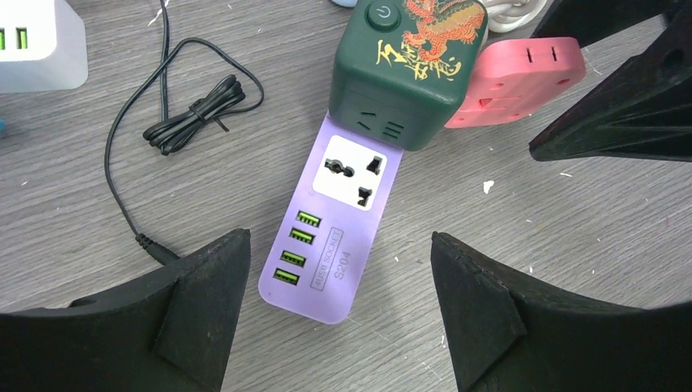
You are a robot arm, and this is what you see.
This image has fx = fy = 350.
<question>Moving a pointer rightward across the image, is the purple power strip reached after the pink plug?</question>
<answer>No</answer>
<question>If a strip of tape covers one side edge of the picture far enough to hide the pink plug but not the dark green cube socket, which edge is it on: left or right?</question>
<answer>Right</answer>
